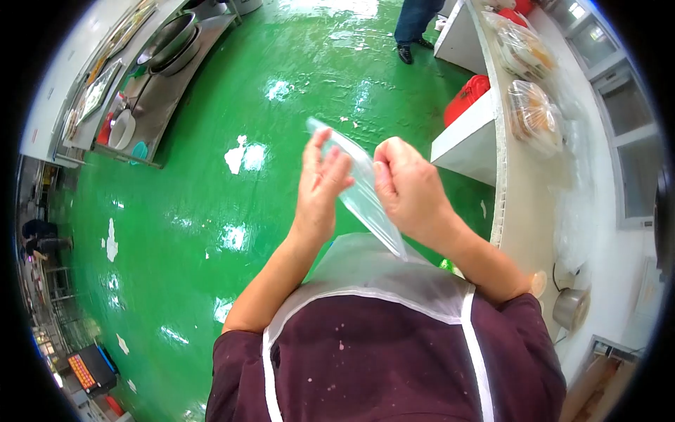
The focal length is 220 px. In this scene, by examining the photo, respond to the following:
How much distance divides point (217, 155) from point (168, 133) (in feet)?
1.971

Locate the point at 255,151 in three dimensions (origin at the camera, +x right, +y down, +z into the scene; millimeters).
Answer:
(-609, -475, 1363)

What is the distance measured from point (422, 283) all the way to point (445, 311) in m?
0.044

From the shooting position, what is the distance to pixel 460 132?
92.1 cm

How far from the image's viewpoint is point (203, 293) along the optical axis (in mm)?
1335

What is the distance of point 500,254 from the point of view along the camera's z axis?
8.26 inches

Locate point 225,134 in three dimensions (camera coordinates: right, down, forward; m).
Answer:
(-0.890, -0.648, 1.361)

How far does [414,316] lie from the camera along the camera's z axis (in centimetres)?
18.4

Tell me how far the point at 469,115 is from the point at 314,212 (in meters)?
1.004

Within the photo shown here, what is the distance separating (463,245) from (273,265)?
0.712ft

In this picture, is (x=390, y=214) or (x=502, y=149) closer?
(x=390, y=214)

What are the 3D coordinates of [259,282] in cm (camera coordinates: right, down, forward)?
(-10.9, 8.0, 25.8)

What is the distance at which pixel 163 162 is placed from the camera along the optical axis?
134.5 centimetres

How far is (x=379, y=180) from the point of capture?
204 millimetres

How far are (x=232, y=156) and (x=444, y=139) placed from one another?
141.7 centimetres

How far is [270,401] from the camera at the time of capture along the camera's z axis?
12.7cm

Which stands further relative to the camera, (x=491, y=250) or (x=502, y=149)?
(x=502, y=149)

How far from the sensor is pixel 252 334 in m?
0.245

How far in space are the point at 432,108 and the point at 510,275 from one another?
174.5 centimetres

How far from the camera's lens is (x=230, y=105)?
138.4 cm
